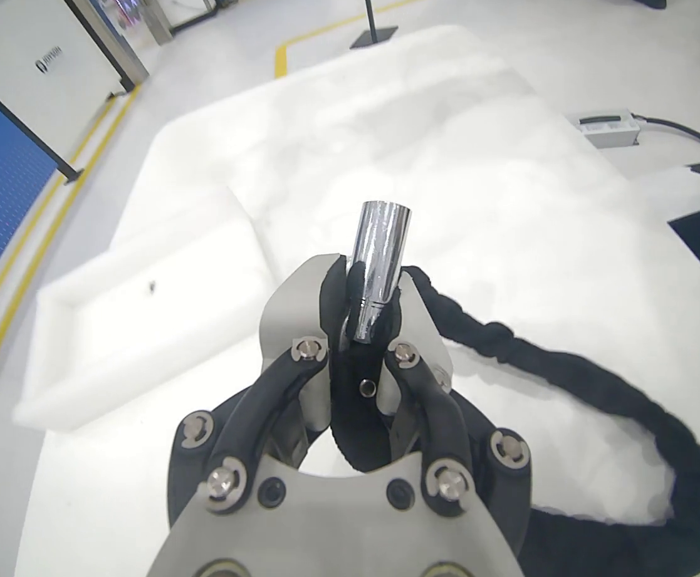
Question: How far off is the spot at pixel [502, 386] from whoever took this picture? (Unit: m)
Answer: 0.21 m.

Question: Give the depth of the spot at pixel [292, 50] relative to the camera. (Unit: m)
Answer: 2.30 m.

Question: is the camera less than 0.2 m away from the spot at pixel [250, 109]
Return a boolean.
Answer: False

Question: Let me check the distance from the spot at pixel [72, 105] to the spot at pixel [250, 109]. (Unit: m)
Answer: 2.97 m.

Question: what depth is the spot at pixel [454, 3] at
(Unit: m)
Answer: 2.06 m.

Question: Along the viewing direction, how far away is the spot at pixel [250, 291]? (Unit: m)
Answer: 0.25 m.

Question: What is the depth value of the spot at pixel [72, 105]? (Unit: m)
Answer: 2.21 m.

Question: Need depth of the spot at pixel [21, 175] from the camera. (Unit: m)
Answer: 1.73 m.

